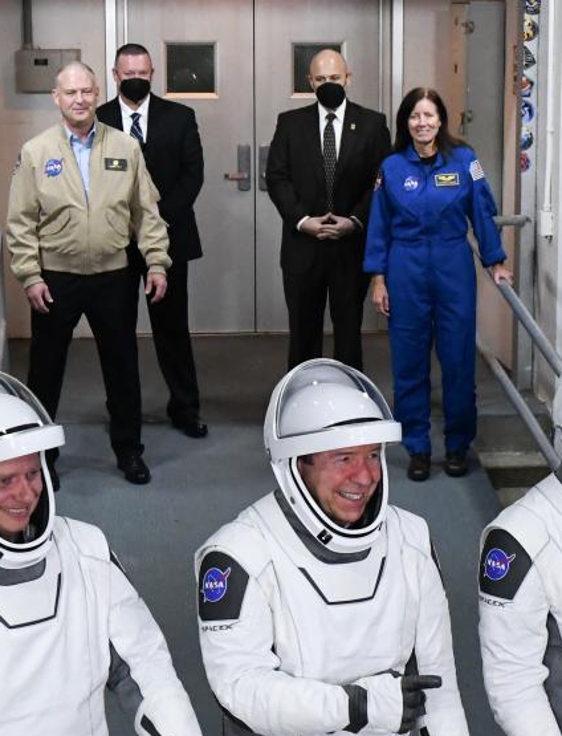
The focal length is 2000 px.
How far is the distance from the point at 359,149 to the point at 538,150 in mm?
1489

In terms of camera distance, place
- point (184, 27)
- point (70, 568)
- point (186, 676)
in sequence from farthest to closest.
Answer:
point (184, 27), point (186, 676), point (70, 568)

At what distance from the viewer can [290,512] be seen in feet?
14.9

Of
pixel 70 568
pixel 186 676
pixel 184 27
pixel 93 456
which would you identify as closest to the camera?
pixel 70 568

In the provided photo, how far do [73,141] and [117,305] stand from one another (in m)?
0.68

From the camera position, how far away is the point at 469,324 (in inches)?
331

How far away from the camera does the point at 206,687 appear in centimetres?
737

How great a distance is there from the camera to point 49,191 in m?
8.11

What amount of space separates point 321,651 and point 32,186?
4.06 metres

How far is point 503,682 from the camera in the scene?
181 inches

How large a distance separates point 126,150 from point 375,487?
13.2ft

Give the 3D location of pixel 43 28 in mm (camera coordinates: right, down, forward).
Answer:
(-1353, -1930, 11682)

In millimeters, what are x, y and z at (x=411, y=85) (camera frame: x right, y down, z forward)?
(757, -1628, 11700)

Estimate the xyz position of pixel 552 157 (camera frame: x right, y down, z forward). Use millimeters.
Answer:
(1359, -1054, 10080)

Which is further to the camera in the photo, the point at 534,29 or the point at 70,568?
the point at 534,29

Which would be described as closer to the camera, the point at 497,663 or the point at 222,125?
the point at 497,663

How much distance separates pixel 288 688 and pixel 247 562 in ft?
1.04

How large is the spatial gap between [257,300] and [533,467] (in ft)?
12.6

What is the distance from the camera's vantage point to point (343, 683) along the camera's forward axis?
440 centimetres

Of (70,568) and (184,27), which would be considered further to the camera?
(184,27)

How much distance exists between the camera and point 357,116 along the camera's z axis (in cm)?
908

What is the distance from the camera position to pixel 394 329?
27.7 ft

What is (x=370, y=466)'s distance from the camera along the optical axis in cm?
445
